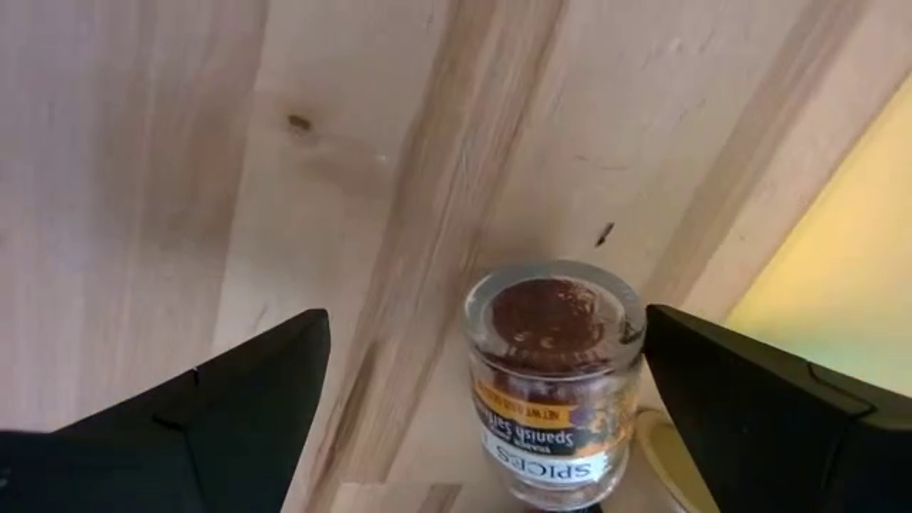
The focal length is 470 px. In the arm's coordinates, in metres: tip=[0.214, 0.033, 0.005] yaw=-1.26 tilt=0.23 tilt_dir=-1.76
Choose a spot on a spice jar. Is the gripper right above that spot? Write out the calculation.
Spice jar: pixel (553, 374)
Spot straight below the gripper: (498, 332)
Offset right in the picture: about 0.007 m
Offset up in the picture: about 0.000 m
Picture right, in the arm's axes = (cos(yaw), sin(yaw)) = (cos(-1.26), sin(-1.26)) = (0.306, -0.952)
Picture up, in the arm's axes = (-sin(yaw), cos(yaw)) = (0.952, 0.306)
Move = offset right * picture right + offset up * picture up = 0.007 * (0.306, -0.952) + 0.000 * (0.952, 0.306) = (0.002, -0.007) m
Goal = tip + move = (0.214, 0.033) + (0.002, -0.007) = (0.216, 0.026) m
Distance to move = sqrt(0.002^2 + (-0.007)^2) = 0.007 m
Lined up (within 0.02 m)? 0.007 < 0.02, so yes
